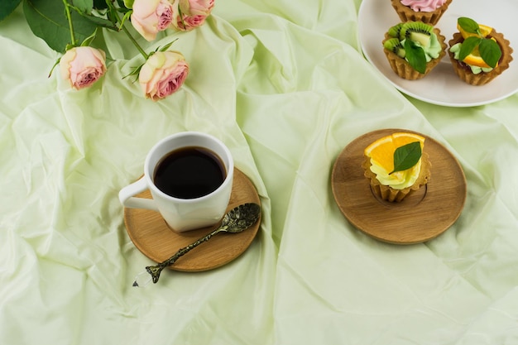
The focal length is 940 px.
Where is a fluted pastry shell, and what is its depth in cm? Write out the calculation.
Location: (482, 75)
Edge pixels: (453, 68), (511, 53)
Apparent size = sqrt((511 - 453)^2 + (68 - 53)^2) = 60 px
Real size: about 6.2 cm
Depth = focal length * real size / apparent size = 940 * 6.2 / 60 = 97.1 cm
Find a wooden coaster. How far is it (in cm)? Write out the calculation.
Location: (172, 240)
Edge pixels: (134, 243), (260, 223)
Apparent size = sqrt((260 - 134)^2 + (243 - 223)^2) = 128 px
Real size: about 11.5 cm
Depth = focal length * real size / apparent size = 940 * 11.5 / 128 = 84.5 cm
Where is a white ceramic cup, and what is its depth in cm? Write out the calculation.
Location: (177, 205)
Edge pixels: (127, 207), (233, 165)
Apparent size = sqrt((233 - 127)^2 + (207 - 165)^2) = 114 px
Real size: about 10.0 cm
Depth = focal length * real size / apparent size = 940 * 10.0 / 114 = 82.5 cm
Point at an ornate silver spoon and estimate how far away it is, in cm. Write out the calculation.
Location: (227, 226)
Edge pixels: (133, 284), (259, 206)
Apparent size = sqrt((259 - 133)^2 + (284 - 206)^2) = 148 px
Real size: about 13.4 cm
Depth = focal length * real size / apparent size = 940 * 13.4 / 148 = 85.1 cm
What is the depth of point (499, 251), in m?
0.866
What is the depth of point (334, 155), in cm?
93.2
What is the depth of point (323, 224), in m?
0.885
